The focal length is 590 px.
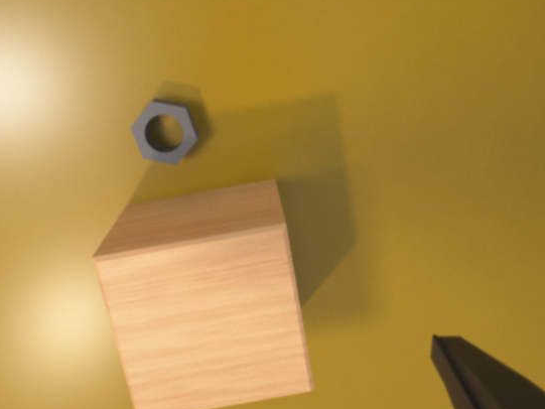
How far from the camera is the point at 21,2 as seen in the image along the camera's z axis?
0.19 meters

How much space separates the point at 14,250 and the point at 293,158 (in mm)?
106

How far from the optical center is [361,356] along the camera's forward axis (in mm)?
233

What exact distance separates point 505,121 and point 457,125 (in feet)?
0.06

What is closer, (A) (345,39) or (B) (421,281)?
(A) (345,39)

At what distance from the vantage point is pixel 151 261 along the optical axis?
161 mm

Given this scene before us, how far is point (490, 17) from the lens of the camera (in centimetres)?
20.0

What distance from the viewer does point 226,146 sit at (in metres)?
0.21

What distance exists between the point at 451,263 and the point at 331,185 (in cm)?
5.6

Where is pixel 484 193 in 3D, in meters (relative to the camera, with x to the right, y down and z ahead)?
(0.078, -0.004, 0.217)

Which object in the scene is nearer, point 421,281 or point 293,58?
point 293,58

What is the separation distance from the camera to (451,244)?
222 mm

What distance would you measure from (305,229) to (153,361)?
3.00 inches

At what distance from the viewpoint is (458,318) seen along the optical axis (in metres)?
0.23

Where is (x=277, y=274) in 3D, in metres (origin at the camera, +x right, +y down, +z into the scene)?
(0.001, 0.019, 0.164)

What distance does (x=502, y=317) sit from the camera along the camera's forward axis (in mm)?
232
